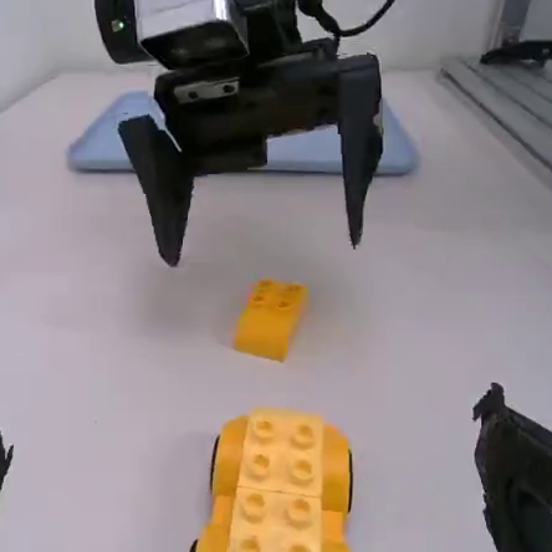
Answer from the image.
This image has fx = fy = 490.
> Please estimate how far the small yellow block lies ahead of the gripper tips along its pointing axis. Answer in centimetres.
Approx. 17.4 centimetres.
> Tell me whether the small yellow block sits left of the fingers. (Y/N)
N
